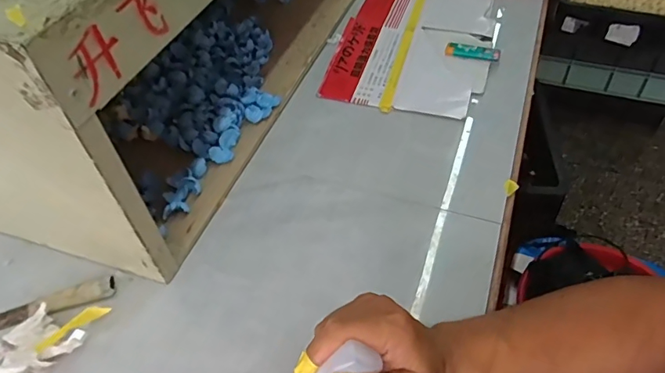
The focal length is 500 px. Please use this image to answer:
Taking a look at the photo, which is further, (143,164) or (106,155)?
(143,164)

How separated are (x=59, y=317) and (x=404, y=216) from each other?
349 mm

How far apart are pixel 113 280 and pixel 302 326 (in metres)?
0.196

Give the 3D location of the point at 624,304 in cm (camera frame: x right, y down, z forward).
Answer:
(25.7, 10.4, 41.9)

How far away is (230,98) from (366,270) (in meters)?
0.279

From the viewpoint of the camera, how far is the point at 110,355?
18.41 inches

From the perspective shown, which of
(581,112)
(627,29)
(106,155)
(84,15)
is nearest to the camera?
(84,15)

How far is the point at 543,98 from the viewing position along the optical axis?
5.009ft

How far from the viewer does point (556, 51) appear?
1370mm

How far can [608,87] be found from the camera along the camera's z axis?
1468mm

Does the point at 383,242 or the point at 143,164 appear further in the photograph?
the point at 143,164

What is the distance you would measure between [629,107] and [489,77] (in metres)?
1.075

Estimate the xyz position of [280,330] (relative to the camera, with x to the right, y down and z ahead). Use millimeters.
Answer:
(-47, 132, 470)

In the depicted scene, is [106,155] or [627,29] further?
[627,29]

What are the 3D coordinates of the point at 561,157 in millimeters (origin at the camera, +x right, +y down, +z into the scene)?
(729, -93, 1514)

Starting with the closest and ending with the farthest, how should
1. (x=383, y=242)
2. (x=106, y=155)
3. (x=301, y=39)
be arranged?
(x=106, y=155)
(x=383, y=242)
(x=301, y=39)

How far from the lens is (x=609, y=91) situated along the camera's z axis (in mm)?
1477

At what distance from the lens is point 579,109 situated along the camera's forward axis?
151.8cm

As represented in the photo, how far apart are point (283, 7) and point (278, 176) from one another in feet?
1.096

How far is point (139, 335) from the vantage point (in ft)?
1.567

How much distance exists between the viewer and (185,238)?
0.534 meters

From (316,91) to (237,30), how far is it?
156 mm

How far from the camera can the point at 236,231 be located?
1.831ft
